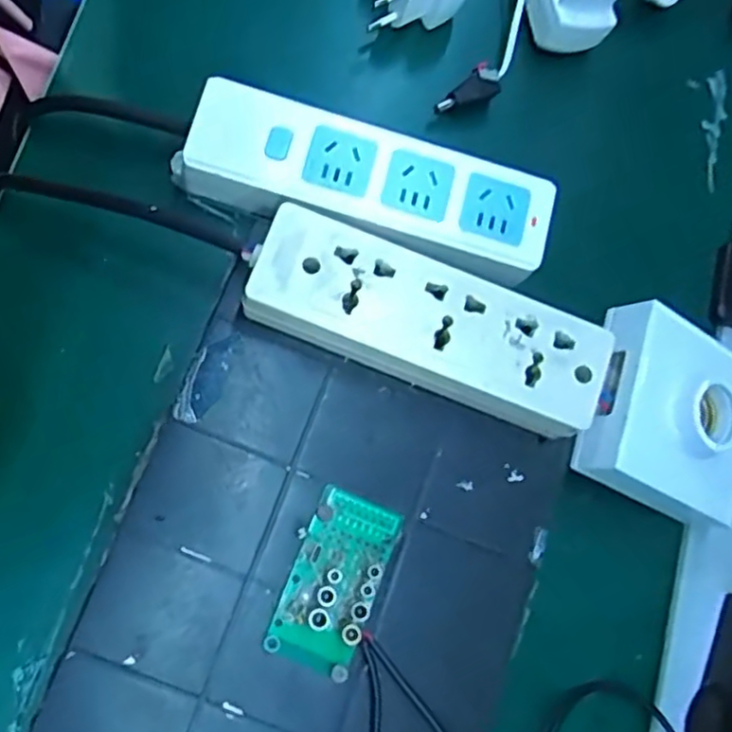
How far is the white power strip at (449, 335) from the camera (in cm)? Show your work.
Opposite edges: (257, 257), (600, 396)
Physical span ~ 17.3 cm
Span in pixels = sqrt((600 - 257)**2 + (396 - 257)**2) = 370 px
Focal length ~ 670 px
Depth = focal length * physical span / span in pixels = 670 * 17.3 / 370 = 31.3 cm
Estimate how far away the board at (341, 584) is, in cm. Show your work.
Opposite edges: (363, 499), (303, 661)
Physical span ~ 7.8 cm
Span in pixels = sqrt((363 - 303)**2 + (661 - 499)**2) = 173 px
Depth = focal length * physical span / span in pixels = 670 * 7.8 / 173 = 30.2 cm
